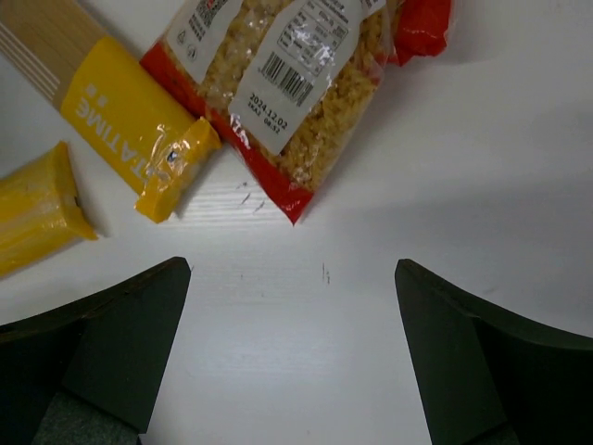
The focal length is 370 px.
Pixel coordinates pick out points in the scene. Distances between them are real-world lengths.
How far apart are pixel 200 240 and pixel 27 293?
20.6cm

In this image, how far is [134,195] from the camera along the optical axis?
0.32 m

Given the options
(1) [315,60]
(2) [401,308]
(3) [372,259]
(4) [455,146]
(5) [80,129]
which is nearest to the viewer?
(2) [401,308]

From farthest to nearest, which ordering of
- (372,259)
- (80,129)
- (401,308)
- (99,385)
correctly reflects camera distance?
(80,129) > (372,259) > (401,308) > (99,385)

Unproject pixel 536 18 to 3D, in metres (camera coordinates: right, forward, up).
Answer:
(0.152, 0.236, 0.133)

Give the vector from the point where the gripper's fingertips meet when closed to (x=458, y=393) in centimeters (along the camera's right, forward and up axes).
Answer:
(4.4, -6.0, -2.4)

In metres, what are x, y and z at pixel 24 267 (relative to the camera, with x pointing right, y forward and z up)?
(-0.281, 0.360, -0.048)

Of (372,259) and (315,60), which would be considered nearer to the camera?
(315,60)

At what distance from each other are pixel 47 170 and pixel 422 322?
1.113ft

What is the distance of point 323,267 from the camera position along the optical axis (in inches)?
11.32

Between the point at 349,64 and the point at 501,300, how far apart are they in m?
0.19

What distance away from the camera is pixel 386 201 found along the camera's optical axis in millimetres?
271

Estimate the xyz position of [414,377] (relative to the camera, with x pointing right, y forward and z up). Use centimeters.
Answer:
(8.5, 28.0, -12.2)

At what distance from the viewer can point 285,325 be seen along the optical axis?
11.83 inches

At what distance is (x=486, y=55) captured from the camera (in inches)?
9.64

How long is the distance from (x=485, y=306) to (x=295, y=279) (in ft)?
0.69

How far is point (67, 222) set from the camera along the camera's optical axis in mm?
311

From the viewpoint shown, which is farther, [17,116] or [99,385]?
[17,116]

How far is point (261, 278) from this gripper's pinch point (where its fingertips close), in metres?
0.16

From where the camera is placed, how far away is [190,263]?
31.5cm

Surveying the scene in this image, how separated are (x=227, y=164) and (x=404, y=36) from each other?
6.33 inches

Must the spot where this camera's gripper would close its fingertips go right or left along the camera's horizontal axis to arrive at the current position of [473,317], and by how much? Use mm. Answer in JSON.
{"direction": "right", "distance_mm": 45}

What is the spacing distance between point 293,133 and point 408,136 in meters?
0.09

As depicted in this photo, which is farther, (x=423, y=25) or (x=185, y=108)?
(x=185, y=108)

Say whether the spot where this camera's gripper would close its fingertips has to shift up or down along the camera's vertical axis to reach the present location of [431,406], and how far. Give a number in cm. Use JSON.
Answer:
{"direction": "down", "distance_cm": 3.7}

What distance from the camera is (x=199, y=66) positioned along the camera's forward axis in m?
0.24

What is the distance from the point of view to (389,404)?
287mm
